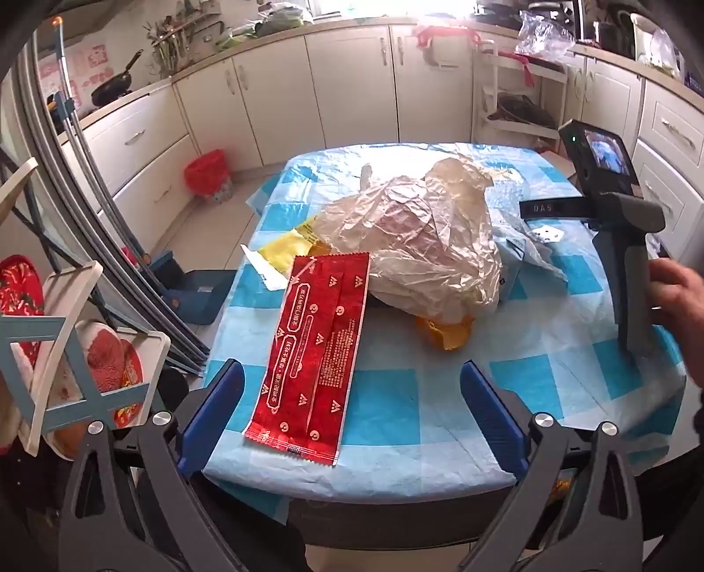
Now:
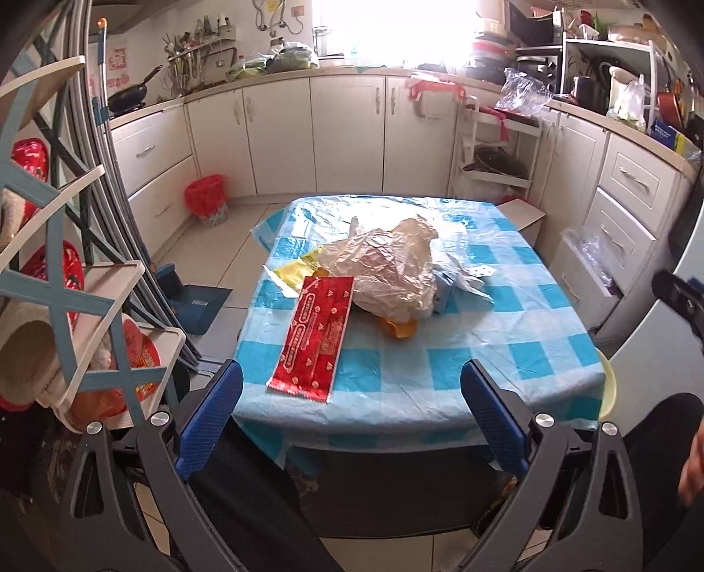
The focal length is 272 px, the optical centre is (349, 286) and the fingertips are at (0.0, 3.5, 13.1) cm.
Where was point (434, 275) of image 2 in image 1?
[496, 243]
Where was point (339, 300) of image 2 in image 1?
[347, 292]
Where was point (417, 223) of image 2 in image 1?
[460, 164]
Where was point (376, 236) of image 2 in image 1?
[400, 186]
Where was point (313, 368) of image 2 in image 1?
[311, 409]
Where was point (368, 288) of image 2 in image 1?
[393, 271]
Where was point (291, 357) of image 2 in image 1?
[277, 389]
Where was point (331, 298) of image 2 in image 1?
[336, 289]
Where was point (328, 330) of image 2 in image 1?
[331, 345]
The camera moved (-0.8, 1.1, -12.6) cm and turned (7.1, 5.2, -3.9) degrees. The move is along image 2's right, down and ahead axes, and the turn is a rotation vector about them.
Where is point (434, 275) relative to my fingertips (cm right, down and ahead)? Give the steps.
Same point in image 1: (496, 243)
Lens distortion: too large to triangulate
Depth ≈ 32.8 cm
Right of the camera ≈ 10.6 cm
Down from the camera ≈ -1.4 cm
Offset = (right, down, depth) − fingertips = (10.6, -1.4, 32.8) − (0.0, 3.5, 13.1) = (10.6, -4.9, 19.7) cm
If I closed now, would that point be between the fingertips? no
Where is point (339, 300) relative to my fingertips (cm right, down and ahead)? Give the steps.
Same point in image 1: (347, 292)
Lens distortion: small
With the camera's turn undone = (347, 292) rotated by (-7.1, -5.2, 3.9) degrees = (320, 325)
Shift in y = 325 − 300 = 25 px
Pixels from centre = 325 − 286 = 39 px
Depth = (focal length × move down − pixels from centre × move ahead) ÷ shift = (272 × 1.1 − 39 × (-12.6)) ÷ 25 = (299.2 − (-491.4)) ÷ 25 = 790.6 ÷ 25 = 31.6 cm
Right of the camera = (x − centre x) × depth ÷ focal length = (339 − 349) × 31.6 ÷ 272 = -1.2 cm
Down from the camera = (y − centre y) × depth ÷ focal length = (300 − 286) × 31.6 ÷ 272 = 1.6 cm
Offset = (right, down, depth) − fingertips = (-1.2, 1.6, 31.6) − (0.0, 3.5, 13.1) = (-1.2, -1.9, 18.5) cm
If I closed now, would that point be between the fingertips? no
